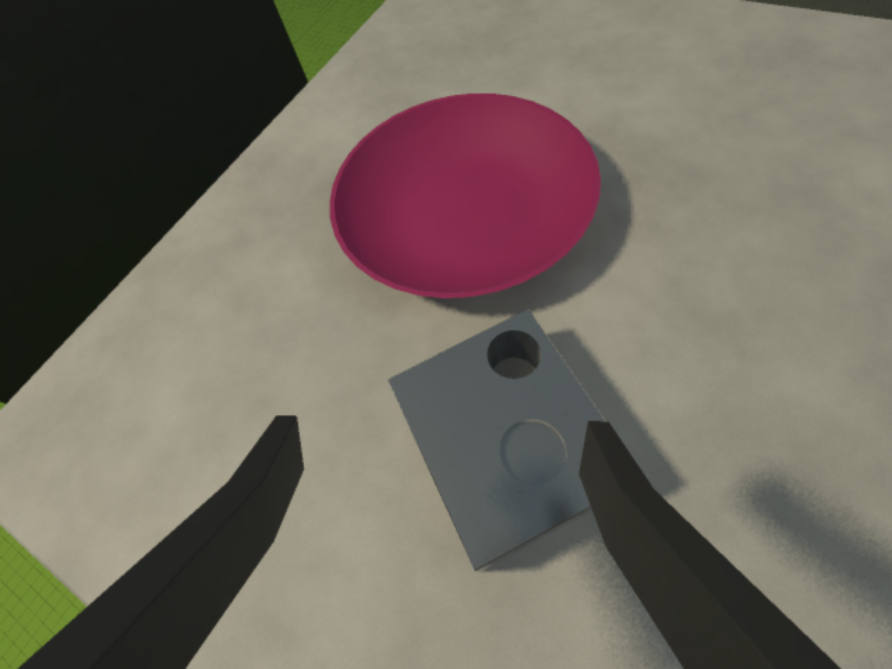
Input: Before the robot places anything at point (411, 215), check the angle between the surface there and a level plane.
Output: Approx. 0 degrees.
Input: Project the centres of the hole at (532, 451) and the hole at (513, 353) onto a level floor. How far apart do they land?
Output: Approx. 4.3 cm.
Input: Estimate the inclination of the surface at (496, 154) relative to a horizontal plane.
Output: Approx. 22 degrees.
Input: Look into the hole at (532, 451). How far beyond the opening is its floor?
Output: Approx. 0.3 cm.
